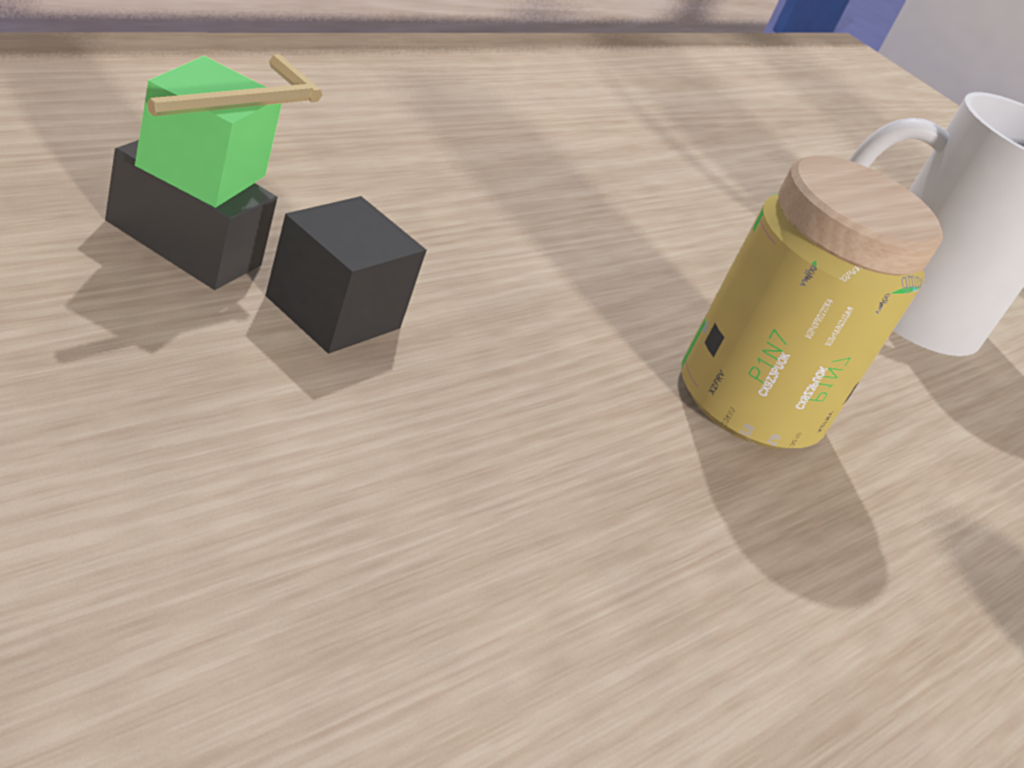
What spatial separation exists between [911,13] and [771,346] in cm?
72.7

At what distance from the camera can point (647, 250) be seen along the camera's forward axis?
1.899ft

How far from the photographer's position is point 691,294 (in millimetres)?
559

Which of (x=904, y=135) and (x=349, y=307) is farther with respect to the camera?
(x=904, y=135)

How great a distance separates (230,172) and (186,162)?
1.6cm

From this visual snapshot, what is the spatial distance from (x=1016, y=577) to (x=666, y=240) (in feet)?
0.759

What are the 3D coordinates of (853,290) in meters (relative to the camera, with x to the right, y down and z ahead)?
(0.124, -0.034, 0.427)

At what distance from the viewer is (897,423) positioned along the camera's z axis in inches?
20.83

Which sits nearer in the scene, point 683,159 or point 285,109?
point 285,109

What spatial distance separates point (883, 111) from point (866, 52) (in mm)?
130

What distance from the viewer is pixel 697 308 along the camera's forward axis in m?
0.551

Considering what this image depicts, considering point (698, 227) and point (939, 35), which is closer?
point (698, 227)

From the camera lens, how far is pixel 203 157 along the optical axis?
41.6cm

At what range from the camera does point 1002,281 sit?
0.571m

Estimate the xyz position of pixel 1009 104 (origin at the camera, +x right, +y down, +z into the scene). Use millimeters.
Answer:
(250, -140, 589)

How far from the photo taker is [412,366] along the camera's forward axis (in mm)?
445

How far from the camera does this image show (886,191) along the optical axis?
0.451 m
